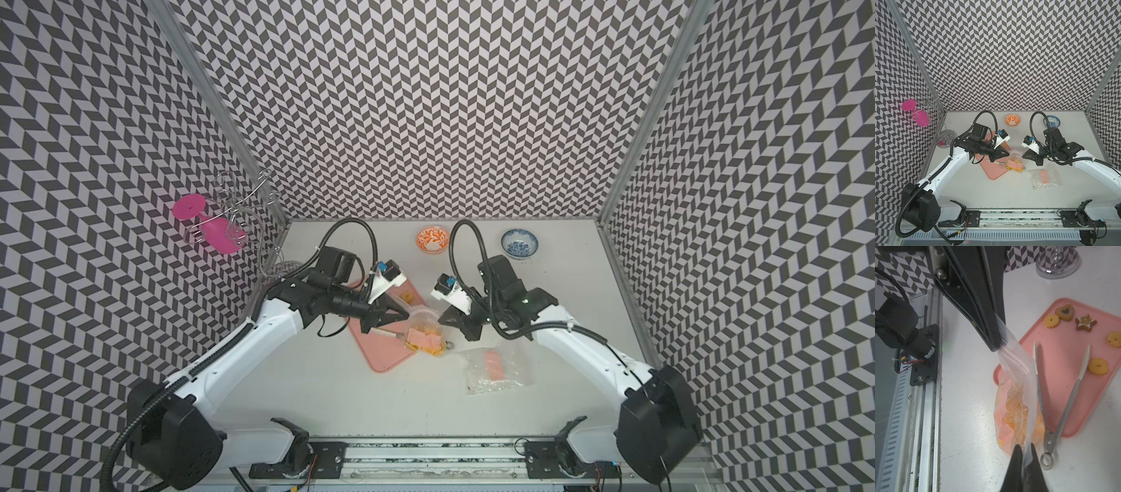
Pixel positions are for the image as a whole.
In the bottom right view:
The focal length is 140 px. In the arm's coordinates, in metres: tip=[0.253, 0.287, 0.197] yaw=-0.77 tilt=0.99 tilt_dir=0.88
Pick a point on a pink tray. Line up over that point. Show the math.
Pink tray: pixel (1107, 382)
Spot straight below the gripper: (1029, 457)
Gap right in the image ≈ 0.166 m
Gap up in the image ≈ 0.125 m
Image right, in the arm's axes = (cos(yaw), sin(yaw)) = (cos(-0.77), sin(-0.77)) = (0.718, -0.696)
Image up, in the arm's axes = (-sin(yaw), cos(yaw)) = (0.696, 0.718)
Move = gap right × image right + gap up × image up = 0.166 × (0.718, -0.696) + 0.125 × (0.696, 0.718) = (0.206, -0.026) m
Target = tip + move = (0.253, 0.287) + (0.206, -0.026) = (0.459, 0.261) m
Length of the move = √(0.206² + (-0.026)²) = 0.208 m
Already lined up (within 0.02 m)? 0.208 ≥ 0.02, so no
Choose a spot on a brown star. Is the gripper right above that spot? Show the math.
Brown star: pixel (1086, 321)
Spot straight below the gripper: (1029, 457)
Gap right in the image ≈ 0.157 m
Gap up in the image ≈ 0.278 m
Image right, in the arm's axes = (cos(yaw), sin(yaw)) = (cos(-0.77), sin(-0.77)) = (0.718, -0.696)
Image up, in the arm's axes = (-sin(yaw), cos(yaw)) = (0.696, 0.718)
Move = gap right × image right + gap up × image up = 0.157 × (0.718, -0.696) + 0.278 × (0.696, 0.718) = (0.306, 0.090) m
Target = tip + move = (0.253, 0.287) + (0.306, 0.090) = (0.559, 0.377) m
Length of the move = √(0.306² + 0.090²) = 0.319 m
Lined up (within 0.02 m)? 0.319 ≥ 0.02, so no
